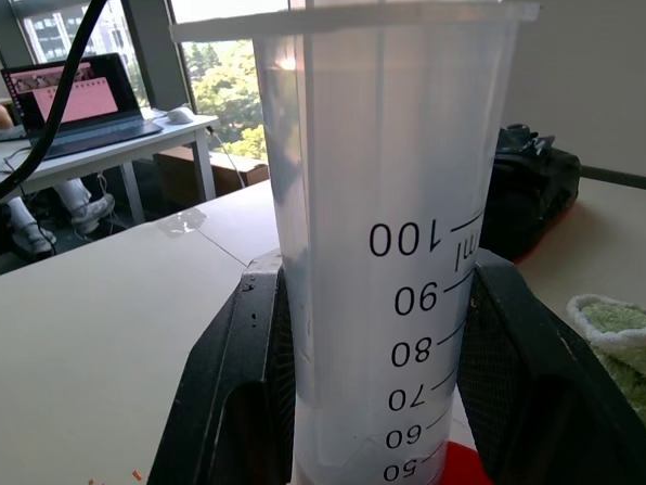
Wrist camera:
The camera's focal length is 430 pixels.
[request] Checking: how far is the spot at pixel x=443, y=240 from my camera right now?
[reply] Around 65 millimeters.
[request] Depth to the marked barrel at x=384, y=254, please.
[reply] Around 63 millimeters.
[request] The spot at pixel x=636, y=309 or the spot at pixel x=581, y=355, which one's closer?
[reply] The spot at pixel x=581, y=355.
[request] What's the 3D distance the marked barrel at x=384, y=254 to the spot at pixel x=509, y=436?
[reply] Around 34 millimeters.
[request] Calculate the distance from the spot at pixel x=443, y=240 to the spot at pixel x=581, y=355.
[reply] Around 25 millimeters.
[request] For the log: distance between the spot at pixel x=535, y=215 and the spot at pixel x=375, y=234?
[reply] Around 396 millimeters.
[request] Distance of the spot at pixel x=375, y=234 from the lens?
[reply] Around 62 millimeters.
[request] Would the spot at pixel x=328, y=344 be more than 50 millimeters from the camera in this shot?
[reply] Yes.
